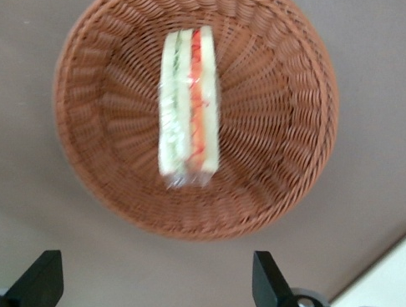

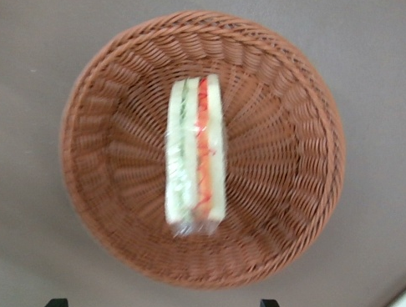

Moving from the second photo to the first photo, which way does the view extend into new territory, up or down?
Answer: down
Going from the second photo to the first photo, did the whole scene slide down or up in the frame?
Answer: up
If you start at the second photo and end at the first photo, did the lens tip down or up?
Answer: down
